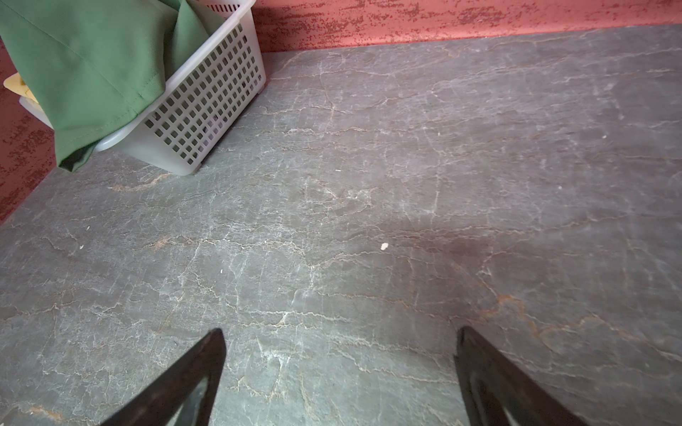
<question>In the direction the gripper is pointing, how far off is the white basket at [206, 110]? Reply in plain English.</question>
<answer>Around 25.9 centimetres to go.</answer>
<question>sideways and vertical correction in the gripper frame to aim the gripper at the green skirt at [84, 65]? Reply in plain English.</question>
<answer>Go 24.7 centimetres left and 10.0 centimetres up.</answer>
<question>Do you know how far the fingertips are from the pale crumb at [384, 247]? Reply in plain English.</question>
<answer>Distance is 13.0 centimetres.</answer>
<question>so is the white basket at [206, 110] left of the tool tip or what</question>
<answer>yes</answer>
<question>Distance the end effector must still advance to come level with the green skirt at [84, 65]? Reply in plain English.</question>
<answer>Still 19.9 centimetres.</answer>
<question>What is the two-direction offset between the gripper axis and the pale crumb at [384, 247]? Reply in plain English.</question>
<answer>You'd move 4.2 centimetres right and 3.8 centimetres down.</answer>
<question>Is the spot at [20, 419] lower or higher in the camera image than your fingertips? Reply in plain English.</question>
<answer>The spot at [20, 419] is lower in the camera image.</answer>
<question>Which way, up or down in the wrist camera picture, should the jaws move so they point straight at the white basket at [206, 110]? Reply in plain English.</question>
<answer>Up, in its own frame.</answer>
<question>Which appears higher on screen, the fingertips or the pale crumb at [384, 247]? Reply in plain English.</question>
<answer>In the picture, the pale crumb at [384, 247] appears higher than the fingertips.</answer>
